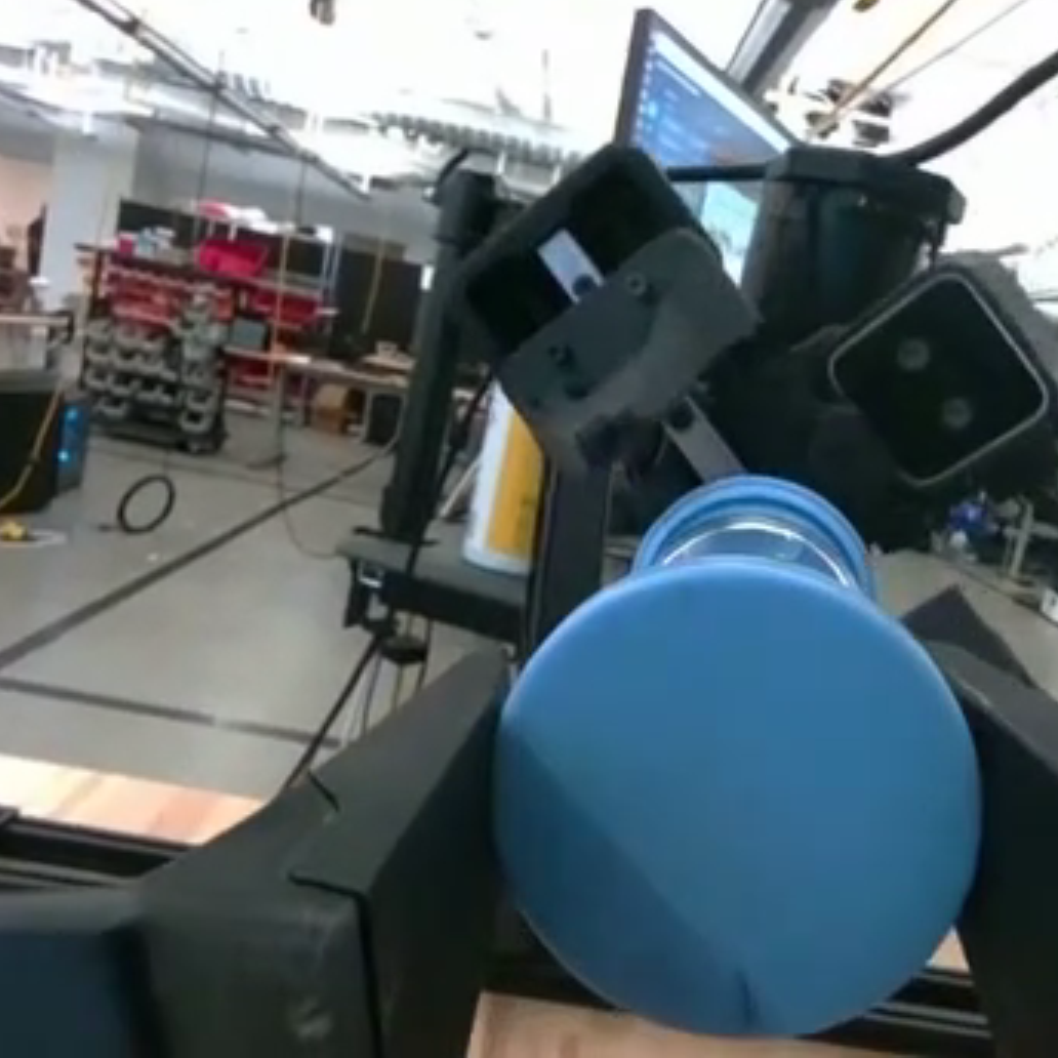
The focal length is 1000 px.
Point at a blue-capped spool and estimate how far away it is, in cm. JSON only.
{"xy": [736, 779], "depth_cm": 8.3}
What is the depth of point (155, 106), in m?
4.942
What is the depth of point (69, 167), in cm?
496.3
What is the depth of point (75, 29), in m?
4.735
